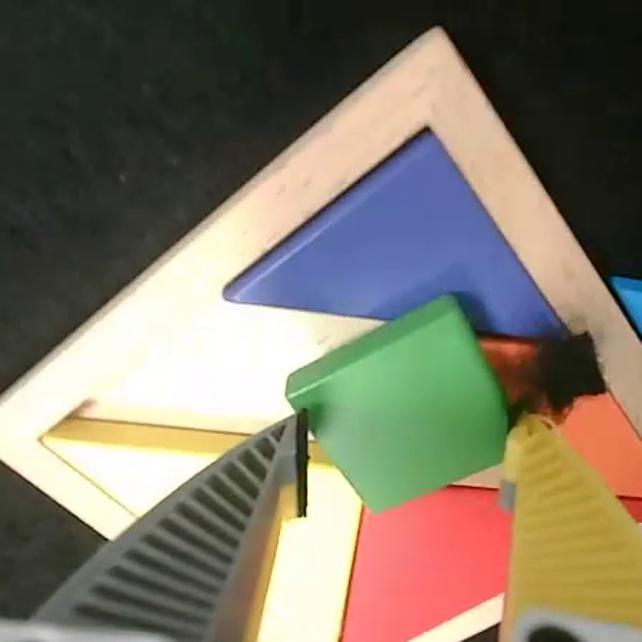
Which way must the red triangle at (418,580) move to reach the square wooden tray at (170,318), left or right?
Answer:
left
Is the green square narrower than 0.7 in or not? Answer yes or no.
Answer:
No.
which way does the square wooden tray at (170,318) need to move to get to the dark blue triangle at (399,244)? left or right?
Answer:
right
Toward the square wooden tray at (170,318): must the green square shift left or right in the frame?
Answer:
left
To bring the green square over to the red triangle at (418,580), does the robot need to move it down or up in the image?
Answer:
down
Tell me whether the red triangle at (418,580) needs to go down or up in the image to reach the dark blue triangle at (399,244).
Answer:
up
